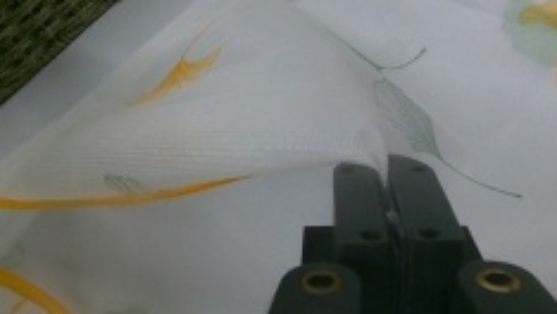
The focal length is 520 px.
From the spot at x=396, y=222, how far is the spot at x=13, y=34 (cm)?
30.9 cm

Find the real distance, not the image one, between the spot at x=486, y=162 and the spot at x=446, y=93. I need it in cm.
4.2 cm

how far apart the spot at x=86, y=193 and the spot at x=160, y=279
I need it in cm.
6.3 cm

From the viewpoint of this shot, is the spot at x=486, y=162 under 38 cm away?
Yes

